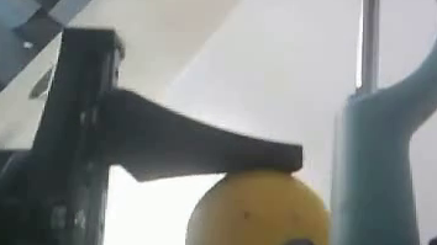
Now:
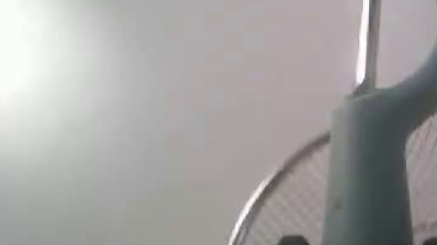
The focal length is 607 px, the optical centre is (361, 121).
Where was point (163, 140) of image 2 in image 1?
hidden
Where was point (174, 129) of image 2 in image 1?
hidden
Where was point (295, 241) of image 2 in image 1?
on the gripper
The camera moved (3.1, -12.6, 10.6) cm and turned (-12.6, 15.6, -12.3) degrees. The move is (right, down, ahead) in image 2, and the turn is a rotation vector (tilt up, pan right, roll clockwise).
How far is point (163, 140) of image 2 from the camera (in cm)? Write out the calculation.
Same point in image 1: hidden, so can't triangulate
Depth ≈ 44.4 cm
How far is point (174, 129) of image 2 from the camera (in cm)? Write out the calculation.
Same point in image 1: hidden, so can't triangulate
Depth ≈ 44.8 cm
